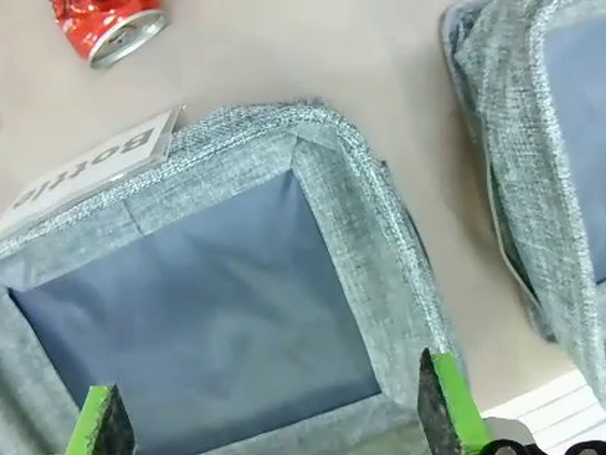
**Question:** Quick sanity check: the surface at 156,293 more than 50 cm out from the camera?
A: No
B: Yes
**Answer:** A: No

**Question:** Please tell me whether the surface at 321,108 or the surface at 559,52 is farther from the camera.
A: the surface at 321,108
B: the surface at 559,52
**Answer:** B: the surface at 559,52

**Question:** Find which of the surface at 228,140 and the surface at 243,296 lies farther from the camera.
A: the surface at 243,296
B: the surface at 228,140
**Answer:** A: the surface at 243,296

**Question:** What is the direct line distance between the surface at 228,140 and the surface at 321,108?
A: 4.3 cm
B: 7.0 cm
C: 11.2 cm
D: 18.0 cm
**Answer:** A: 4.3 cm

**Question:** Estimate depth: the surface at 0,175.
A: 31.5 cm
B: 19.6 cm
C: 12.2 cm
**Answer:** A: 31.5 cm

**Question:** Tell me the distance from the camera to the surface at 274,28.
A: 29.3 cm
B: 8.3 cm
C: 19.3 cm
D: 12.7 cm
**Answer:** A: 29.3 cm

